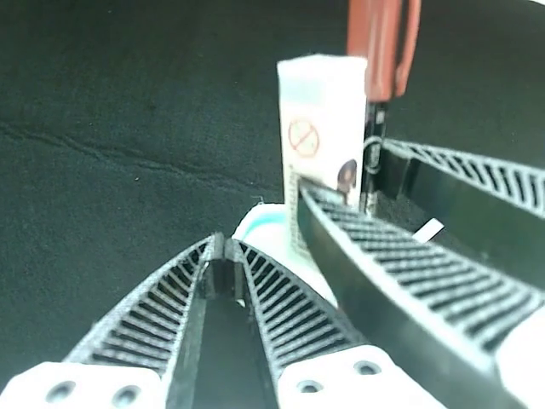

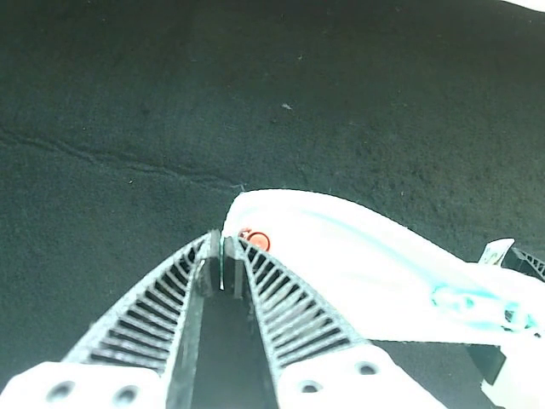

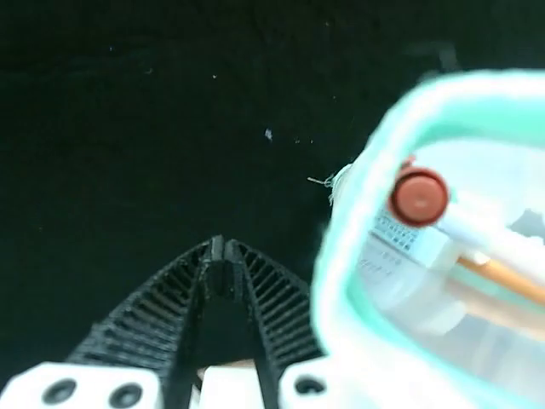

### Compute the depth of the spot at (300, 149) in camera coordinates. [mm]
251 mm

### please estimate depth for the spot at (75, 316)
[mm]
286 mm

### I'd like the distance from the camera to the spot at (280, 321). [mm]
91 mm

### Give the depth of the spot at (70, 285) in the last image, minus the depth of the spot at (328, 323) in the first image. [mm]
197 mm

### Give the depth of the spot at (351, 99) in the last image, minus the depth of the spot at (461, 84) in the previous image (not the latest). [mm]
-40 mm

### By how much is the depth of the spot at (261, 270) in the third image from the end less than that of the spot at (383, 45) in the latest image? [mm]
122 mm

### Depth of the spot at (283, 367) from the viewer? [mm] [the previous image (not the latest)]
81 mm

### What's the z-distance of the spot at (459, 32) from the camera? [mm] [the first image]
305 mm

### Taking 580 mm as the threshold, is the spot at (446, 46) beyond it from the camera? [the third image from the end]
No

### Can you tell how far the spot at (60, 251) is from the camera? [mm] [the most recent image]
291 mm

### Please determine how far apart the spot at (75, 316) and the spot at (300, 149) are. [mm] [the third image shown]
204 mm

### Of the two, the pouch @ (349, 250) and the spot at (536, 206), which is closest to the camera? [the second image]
The pouch @ (349, 250)

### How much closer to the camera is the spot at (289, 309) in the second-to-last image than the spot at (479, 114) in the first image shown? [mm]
192 mm

